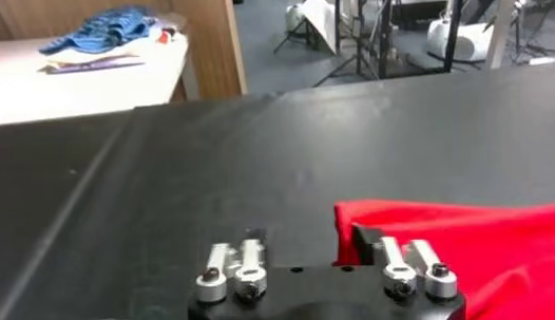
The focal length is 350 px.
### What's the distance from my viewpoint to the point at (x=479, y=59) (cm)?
251.4 centimetres

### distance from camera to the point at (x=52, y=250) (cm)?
32.1 centimetres

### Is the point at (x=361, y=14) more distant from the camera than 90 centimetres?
yes

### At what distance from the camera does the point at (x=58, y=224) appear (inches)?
13.8 inches

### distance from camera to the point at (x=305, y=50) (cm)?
318.0 centimetres

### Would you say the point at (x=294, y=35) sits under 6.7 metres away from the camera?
yes

